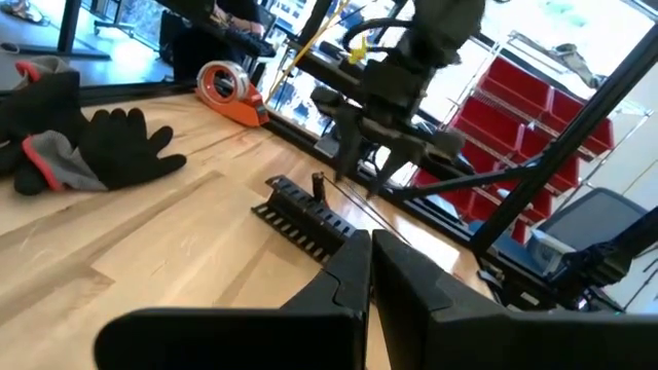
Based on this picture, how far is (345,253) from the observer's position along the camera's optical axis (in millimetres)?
85

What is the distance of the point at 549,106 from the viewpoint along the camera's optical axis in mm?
3245

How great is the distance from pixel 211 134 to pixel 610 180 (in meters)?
3.471

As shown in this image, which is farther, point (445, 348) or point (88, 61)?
point (88, 61)

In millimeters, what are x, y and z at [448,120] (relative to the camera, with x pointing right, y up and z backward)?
(1252, 726, -3555)

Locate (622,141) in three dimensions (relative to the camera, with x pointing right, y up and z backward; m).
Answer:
(2.567, 0.418, -2.906)

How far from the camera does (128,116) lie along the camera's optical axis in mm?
476

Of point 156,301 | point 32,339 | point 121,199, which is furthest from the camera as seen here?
point 121,199

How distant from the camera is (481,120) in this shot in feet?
11.289

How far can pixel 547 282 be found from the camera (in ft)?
2.777

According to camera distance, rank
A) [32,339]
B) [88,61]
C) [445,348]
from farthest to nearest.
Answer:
[88,61], [32,339], [445,348]

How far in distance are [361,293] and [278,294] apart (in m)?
0.311

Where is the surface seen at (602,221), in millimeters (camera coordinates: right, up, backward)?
(1640, -199, -1990)

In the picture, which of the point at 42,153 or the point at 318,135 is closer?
the point at 42,153

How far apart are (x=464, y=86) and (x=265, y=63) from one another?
2208 mm

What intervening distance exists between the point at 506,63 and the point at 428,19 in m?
3.539

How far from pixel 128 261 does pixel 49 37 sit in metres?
3.656

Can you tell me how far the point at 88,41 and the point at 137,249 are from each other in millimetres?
3891

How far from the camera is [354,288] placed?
0.218ft

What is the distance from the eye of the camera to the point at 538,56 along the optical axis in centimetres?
317.6

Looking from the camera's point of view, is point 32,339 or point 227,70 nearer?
point 32,339

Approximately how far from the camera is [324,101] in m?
0.396

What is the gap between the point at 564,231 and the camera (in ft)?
6.825
